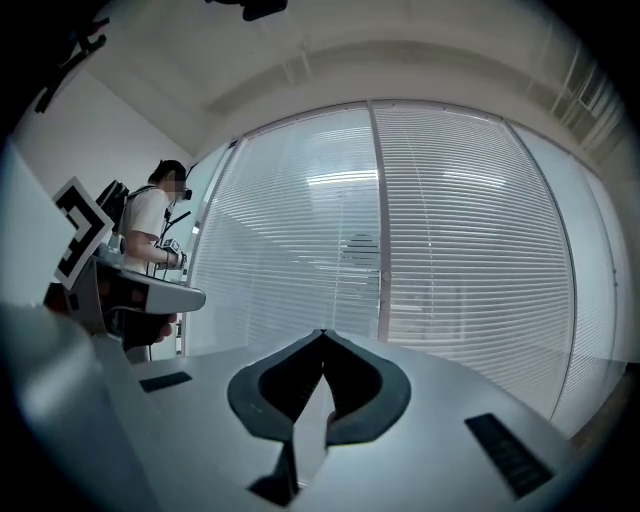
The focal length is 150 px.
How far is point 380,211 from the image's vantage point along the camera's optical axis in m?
0.548

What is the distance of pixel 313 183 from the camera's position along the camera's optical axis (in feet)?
2.306

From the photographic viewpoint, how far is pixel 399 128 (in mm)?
666

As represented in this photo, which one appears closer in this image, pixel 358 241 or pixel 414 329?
pixel 414 329

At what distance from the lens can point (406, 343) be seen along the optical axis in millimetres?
394

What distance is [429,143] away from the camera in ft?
1.911

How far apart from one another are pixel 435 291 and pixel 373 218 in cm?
34.1

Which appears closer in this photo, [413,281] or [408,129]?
[413,281]

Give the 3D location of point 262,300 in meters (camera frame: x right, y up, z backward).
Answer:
(-0.247, -0.194, -0.600)

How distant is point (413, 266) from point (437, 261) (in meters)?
0.090

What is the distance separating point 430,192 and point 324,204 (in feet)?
1.492

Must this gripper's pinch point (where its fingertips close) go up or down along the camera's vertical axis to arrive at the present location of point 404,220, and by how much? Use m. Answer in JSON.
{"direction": "up", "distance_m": 0.181}

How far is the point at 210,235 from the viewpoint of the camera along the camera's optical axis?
846 mm

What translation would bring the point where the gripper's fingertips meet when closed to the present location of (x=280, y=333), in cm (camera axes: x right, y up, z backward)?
(-14.7, -24.9, -42.3)

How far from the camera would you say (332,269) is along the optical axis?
0.551 m

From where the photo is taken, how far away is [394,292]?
0.453 meters

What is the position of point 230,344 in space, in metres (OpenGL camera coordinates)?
(-0.423, -0.421, -0.584)

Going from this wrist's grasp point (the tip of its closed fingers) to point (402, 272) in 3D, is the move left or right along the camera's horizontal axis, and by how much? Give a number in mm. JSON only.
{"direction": "right", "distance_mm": 279}

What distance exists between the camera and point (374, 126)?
0.719 meters

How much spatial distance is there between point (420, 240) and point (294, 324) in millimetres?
549

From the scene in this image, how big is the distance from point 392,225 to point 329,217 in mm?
253

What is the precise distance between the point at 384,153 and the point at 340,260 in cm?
58.3

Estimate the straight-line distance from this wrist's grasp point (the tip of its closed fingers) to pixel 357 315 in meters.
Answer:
0.416

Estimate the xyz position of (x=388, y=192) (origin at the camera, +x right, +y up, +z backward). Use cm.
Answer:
(27.8, 25.6, -56.4)

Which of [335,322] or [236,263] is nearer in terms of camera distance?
[335,322]
